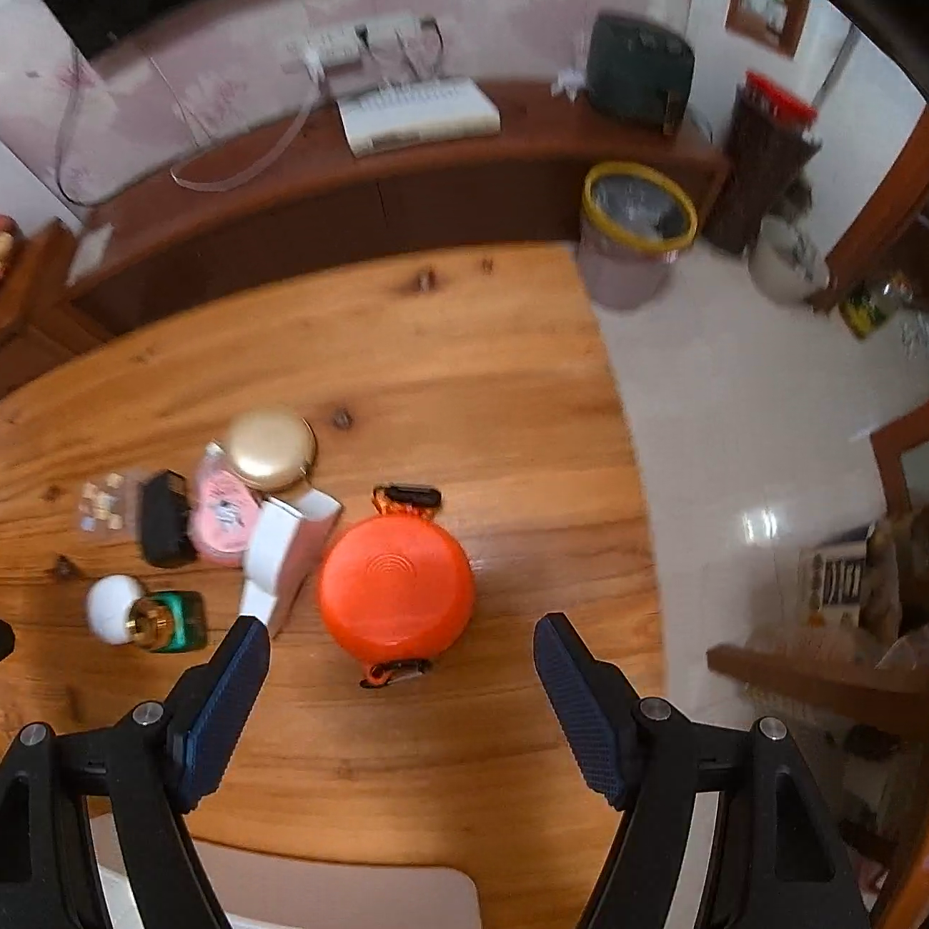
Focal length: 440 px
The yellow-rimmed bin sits 69.0 cm from the camera.
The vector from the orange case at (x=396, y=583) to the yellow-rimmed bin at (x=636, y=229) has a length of 92.3 cm.
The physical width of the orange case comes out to 7.3 cm.
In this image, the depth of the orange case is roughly 19.5 cm.
